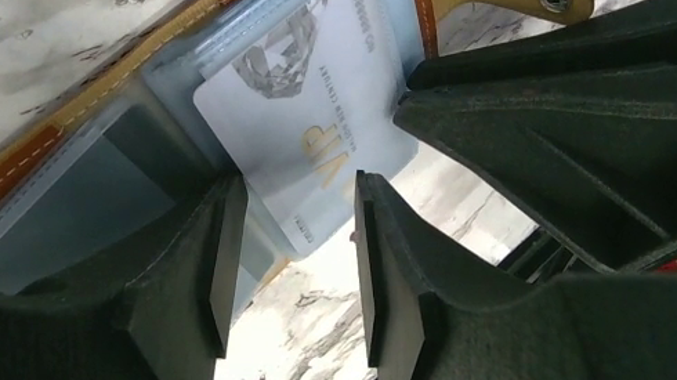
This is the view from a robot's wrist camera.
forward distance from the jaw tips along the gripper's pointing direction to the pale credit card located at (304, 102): 0.014 m
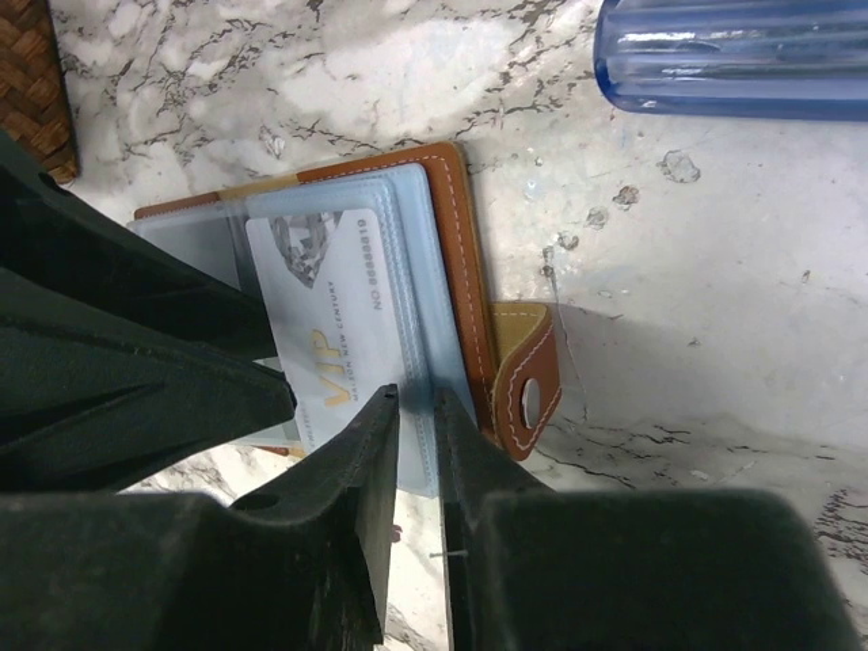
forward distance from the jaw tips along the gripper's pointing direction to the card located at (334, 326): 0.022 m
